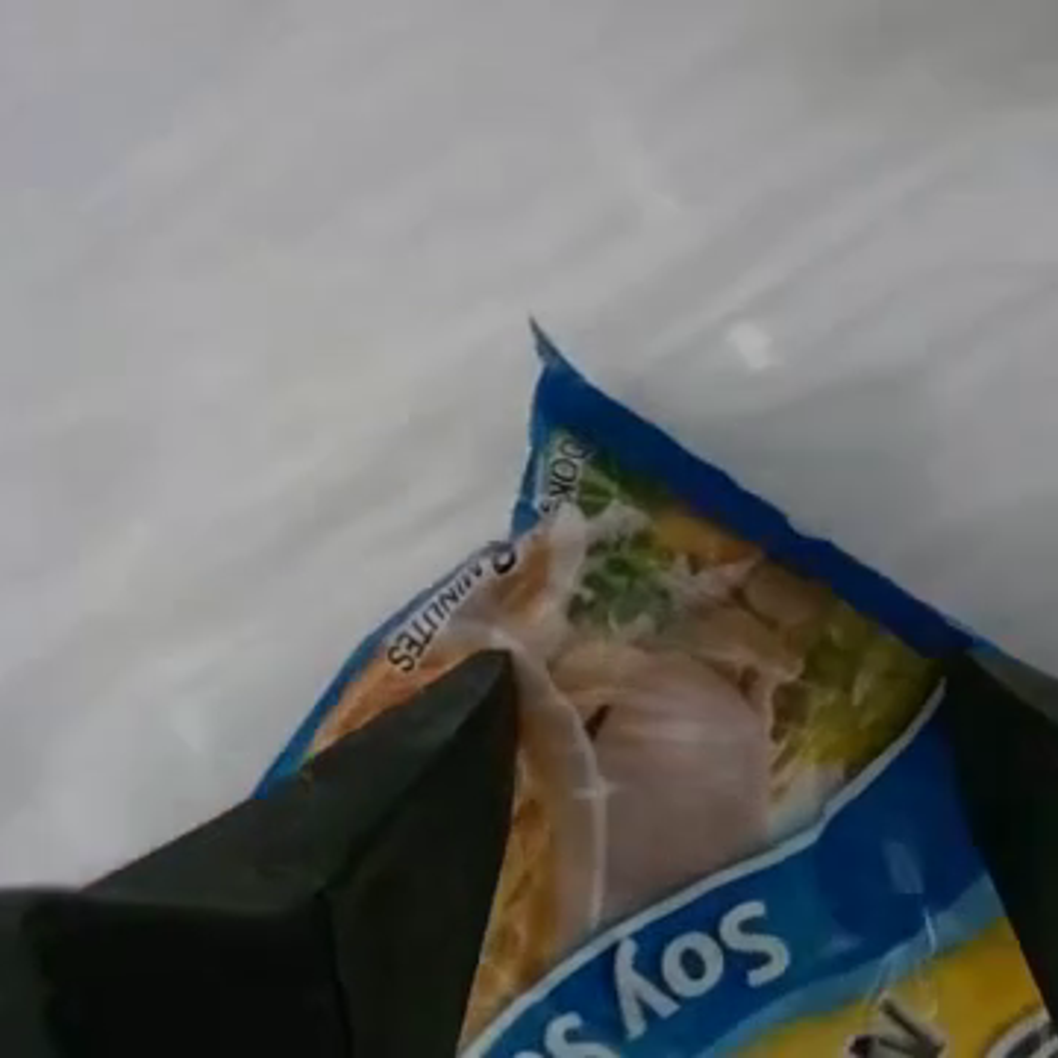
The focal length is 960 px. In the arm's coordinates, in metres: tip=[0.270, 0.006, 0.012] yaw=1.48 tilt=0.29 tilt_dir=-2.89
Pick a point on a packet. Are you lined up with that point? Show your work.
Packet: at (750, 912)
Spot straight below the gripper: (739, 703)
Gap right in the image ≈ 0.001 m
Gap up in the image ≈ -0.023 m
Image right, in the arm's axes = (cos(yaw), sin(yaw)) = (cos(1.48), sin(1.48)) = (0.091, 0.996)
Image up, in the arm's axes = (-sin(yaw), cos(yaw)) = (-0.996, 0.091)
Move = gap right × image right + gap up × image up = 0.001 × (0.091, 0.996) + (-0.023) × (-0.996, 0.091) = (0.023, -0.001) m
New position = tip + move = (0.270, 0.006) + (0.023, -0.001) = (0.293, 0.005) m
Length of the move = √(0.023² + (-0.001)²) = 0.023 m
Lined up (within 0.02 m)? 0.023 ≥ 0.02, so no
